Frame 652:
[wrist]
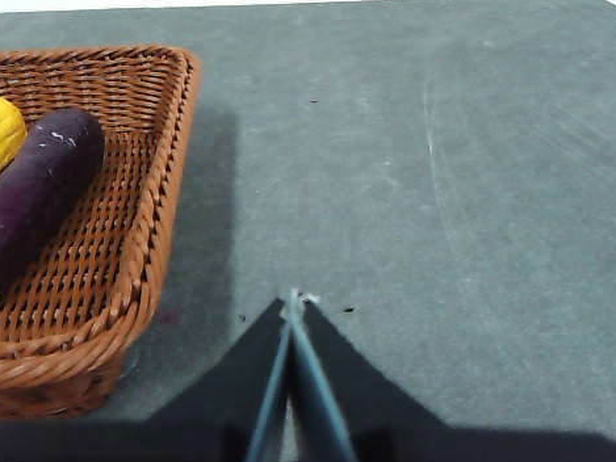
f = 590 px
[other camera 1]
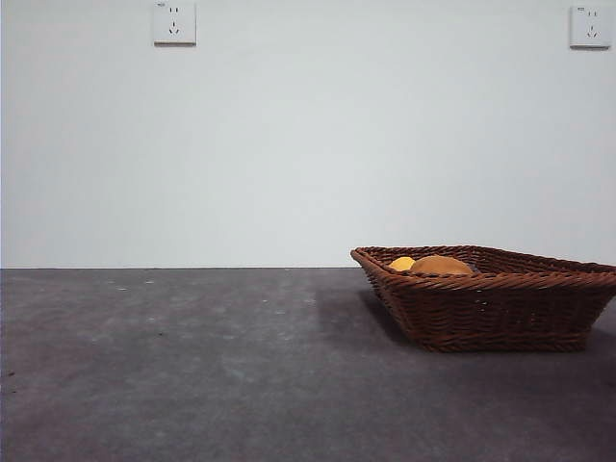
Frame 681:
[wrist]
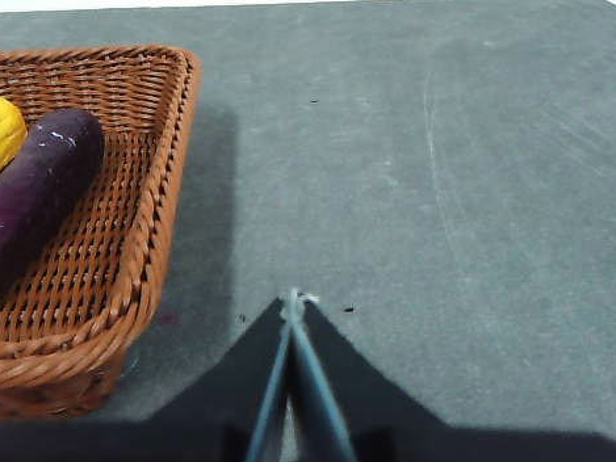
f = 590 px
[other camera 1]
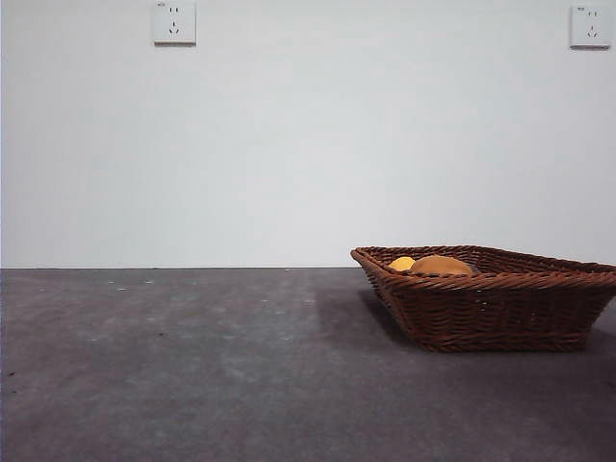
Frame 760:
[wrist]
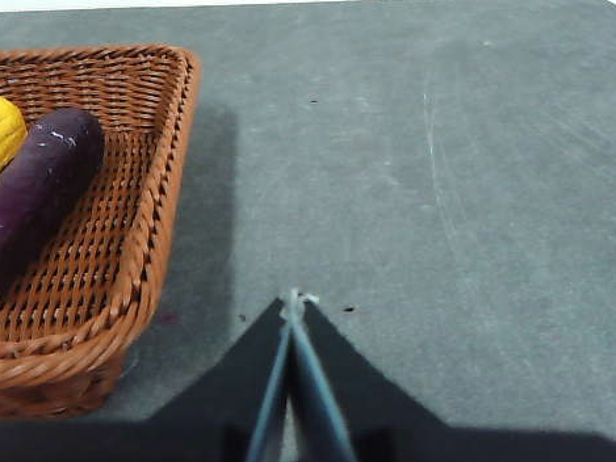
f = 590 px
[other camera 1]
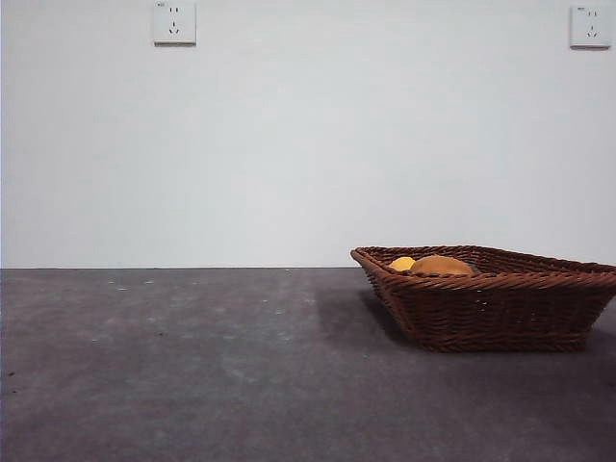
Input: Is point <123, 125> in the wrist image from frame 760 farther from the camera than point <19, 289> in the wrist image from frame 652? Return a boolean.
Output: true
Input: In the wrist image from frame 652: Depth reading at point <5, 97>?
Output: 397 mm
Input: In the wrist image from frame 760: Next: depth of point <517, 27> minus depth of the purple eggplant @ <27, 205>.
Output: 327 mm
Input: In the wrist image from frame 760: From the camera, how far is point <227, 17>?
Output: 658 mm
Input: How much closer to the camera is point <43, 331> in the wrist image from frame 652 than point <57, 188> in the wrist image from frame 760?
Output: 41 mm
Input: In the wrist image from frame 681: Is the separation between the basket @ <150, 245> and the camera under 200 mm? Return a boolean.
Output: false
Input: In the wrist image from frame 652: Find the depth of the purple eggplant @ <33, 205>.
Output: 297 mm
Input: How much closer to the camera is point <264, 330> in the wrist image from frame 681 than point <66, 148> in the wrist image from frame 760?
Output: 217 mm
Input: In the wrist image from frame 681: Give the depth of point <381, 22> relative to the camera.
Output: 643 mm
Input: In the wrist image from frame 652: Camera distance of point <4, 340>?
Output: 269 mm
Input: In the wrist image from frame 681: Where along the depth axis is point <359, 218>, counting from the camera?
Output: 359 mm
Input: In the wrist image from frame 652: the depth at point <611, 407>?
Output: 255 mm
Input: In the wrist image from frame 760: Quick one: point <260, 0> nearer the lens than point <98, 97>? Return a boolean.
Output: false
